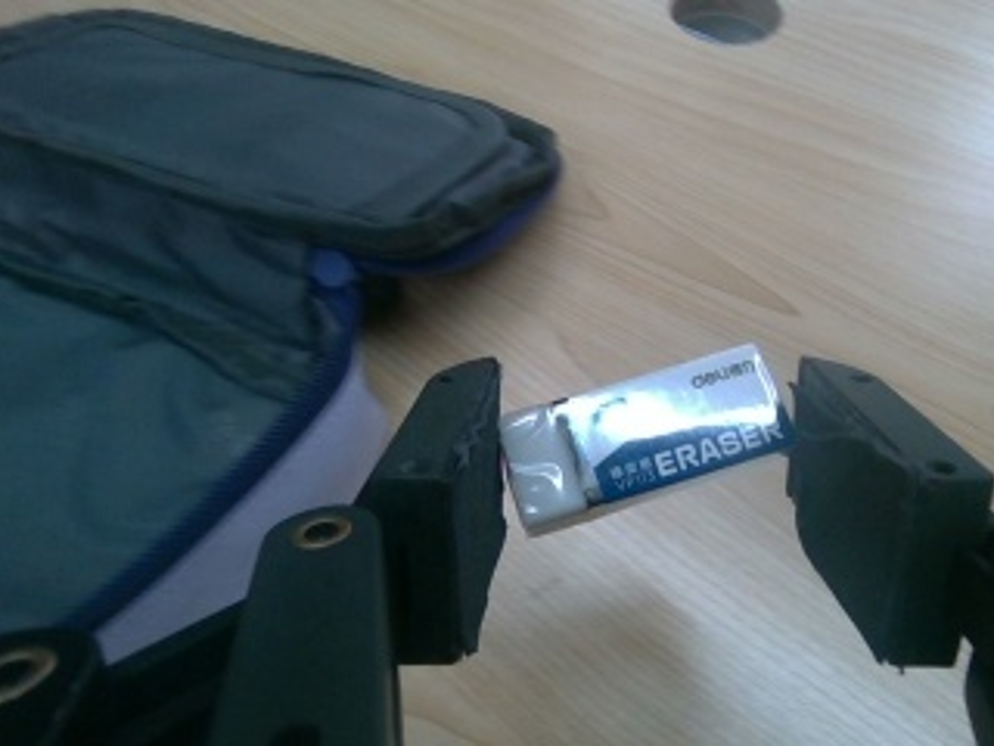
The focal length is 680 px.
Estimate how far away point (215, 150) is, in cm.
19.8
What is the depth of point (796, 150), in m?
0.252
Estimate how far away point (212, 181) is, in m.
0.186
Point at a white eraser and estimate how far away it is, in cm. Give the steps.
Position in the image: (647, 436)
Edge pixels: (628, 381), (660, 488)
Size in pixels = sqrt((660 - 628)^2 + (488 - 381)^2) = 112 px
Actual size: about 1.7 cm
Depth = focal length * actual size / size in pixels = 680 * 1.7 / 112 = 10.3 cm
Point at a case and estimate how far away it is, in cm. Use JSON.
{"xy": [119, 312], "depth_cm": 20.5}
